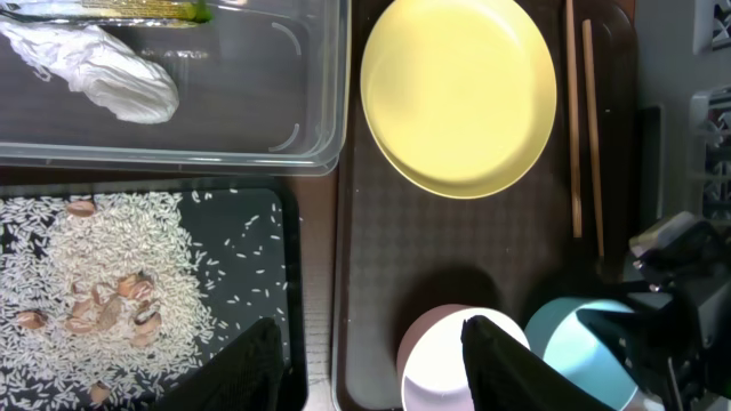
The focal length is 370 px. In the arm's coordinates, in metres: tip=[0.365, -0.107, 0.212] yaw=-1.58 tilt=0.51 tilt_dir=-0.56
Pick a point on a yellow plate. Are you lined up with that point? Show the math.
Yellow plate: at (460, 94)
Where the gripper would land: (292, 238)
Error right in the image ≈ 0.148 m
Error up in the image ≈ 0.128 m
Image right, in the arm's axes = (cos(yaw), sin(yaw)) = (cos(-1.58), sin(-1.58)) = (-0.009, -1.000)
Image up, in the arm's axes = (-sin(yaw), cos(yaw)) = (1.000, -0.009)
Move = error right × image right + error up × image up = 0.148 × (-0.009, -1.000) + 0.128 × (1.000, -0.009) = (0.127, -0.149) m
New position = tip + move = (0.365, -0.107) + (0.127, -0.149) = (0.492, -0.256) m
Distance to move = √(0.127² + (-0.149)²) = 0.196 m
Lined up (within 0.02 m)? 0.196 ≥ 0.02, so no
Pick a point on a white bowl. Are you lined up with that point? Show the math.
White bowl: at (440, 364)
Where the gripper would land: (292, 238)
Error right in the image ≈ 0.134 m
Error up in the image ≈ -0.119 m
Image right, in the arm's axes = (cos(yaw), sin(yaw)) = (cos(-1.58), sin(-1.58)) = (-0.009, -1.000)
Image up, in the arm's axes = (-sin(yaw), cos(yaw)) = (1.000, -0.009)
Move = error right × image right + error up × image up = 0.134 × (-0.009, -1.000) + (-0.119) × (1.000, -0.009) = (-0.120, -0.133) m
New position = tip + move = (0.365, -0.107) + (-0.120, -0.133) = (0.245, -0.240) m
Distance to move = √((-0.120)² + (-0.133)²) = 0.179 m
Lined up (within 0.02 m)? 0.179 ≥ 0.02, so no
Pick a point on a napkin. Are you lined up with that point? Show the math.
Napkin: at (101, 74)
Where the gripper would land: (292, 238)
Error right in the image ≈ -0.126 m
Error up in the image ≈ 0.112 m
Image right, in the arm's axes = (cos(yaw), sin(yaw)) = (cos(-1.58), sin(-1.58)) = (-0.009, -1.000)
Image up, in the arm's axes = (-sin(yaw), cos(yaw)) = (1.000, -0.009)
Move = error right × image right + error up × image up = -0.126 × (-0.009, -1.000) + 0.112 × (1.000, -0.009) = (0.113, 0.125) m
New position = tip + move = (0.365, -0.107) + (0.113, 0.125) = (0.478, 0.018) m
Distance to move = √(0.113² + 0.125²) = 0.169 m
Lined up (within 0.02 m)? 0.169 ≥ 0.02, so no
